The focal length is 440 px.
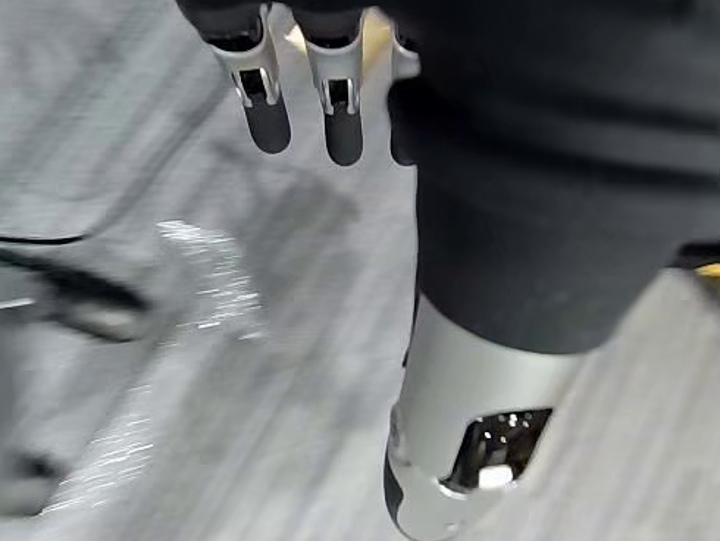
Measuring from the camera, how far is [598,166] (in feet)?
0.20

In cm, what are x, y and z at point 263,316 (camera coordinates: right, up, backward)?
(-14.9, -7.2, -71.0)

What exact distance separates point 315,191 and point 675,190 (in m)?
0.69

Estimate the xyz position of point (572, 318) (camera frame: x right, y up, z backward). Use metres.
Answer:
(0.036, -0.008, -0.073)

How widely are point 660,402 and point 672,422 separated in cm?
5.1

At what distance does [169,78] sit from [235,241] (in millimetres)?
265

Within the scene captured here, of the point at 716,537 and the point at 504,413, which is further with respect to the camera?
the point at 716,537

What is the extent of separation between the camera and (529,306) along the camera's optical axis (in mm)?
76

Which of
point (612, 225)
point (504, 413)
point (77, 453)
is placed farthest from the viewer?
point (77, 453)

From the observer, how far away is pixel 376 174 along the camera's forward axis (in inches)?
29.60

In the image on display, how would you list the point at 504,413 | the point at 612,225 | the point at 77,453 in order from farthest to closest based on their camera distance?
the point at 77,453, the point at 504,413, the point at 612,225

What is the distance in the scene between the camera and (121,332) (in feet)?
2.22

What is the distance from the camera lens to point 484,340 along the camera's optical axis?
0.274 ft

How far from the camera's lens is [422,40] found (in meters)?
0.06

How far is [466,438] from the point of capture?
0.10m

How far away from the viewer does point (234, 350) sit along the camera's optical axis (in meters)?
0.70

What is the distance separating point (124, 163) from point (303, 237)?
0.909ft

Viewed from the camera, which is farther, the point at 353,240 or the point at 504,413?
the point at 353,240

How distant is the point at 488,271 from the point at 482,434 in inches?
1.76

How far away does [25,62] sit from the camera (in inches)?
26.09

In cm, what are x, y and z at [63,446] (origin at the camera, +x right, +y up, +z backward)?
(-41.4, -24.7, -66.7)

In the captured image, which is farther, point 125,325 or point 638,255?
point 125,325

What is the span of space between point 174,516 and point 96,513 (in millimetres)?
103
